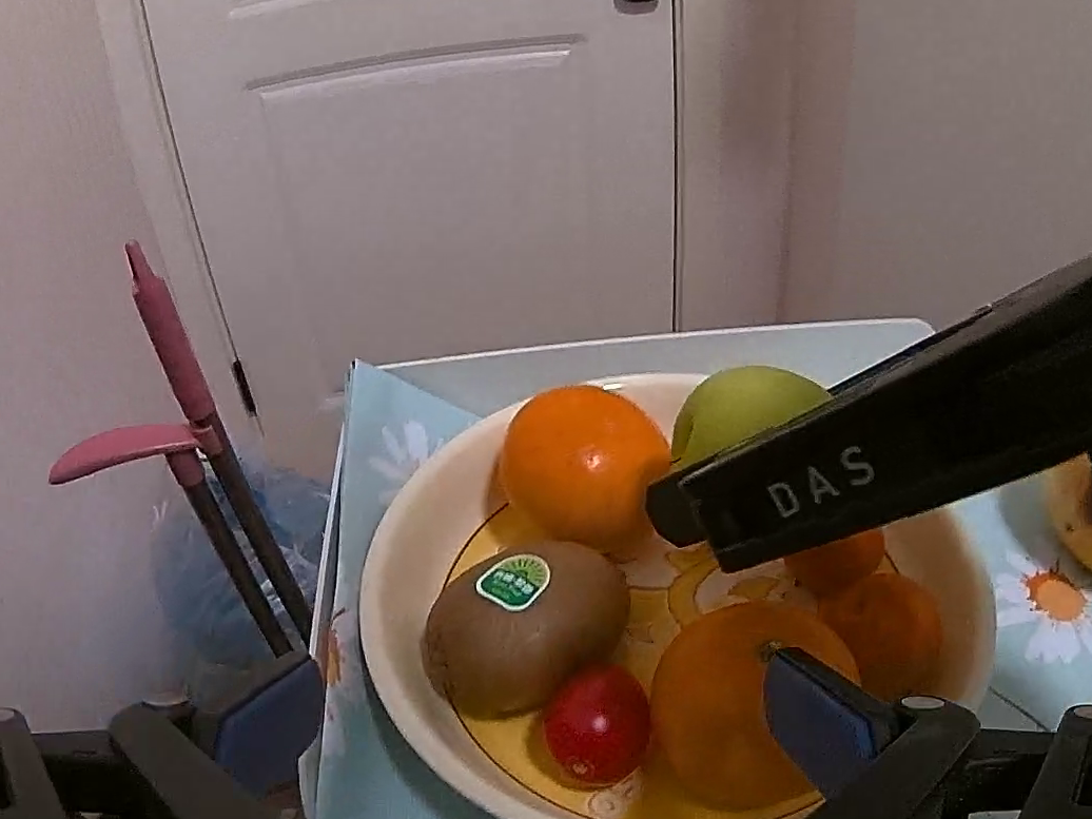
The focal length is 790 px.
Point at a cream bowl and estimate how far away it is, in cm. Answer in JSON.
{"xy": [406, 533], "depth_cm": 26.1}
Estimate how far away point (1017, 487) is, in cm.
29.9
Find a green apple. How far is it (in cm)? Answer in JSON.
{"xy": [737, 412], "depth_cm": 19.9}
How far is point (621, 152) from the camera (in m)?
1.112
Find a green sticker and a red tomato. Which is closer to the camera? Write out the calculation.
Green sticker: pixel (513, 583), depth ~ 22.2 cm
Red tomato: pixel (597, 724), depth ~ 20.0 cm
Depths: 20.0 < 22.2
Answer: red tomato
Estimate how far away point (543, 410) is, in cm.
26.4
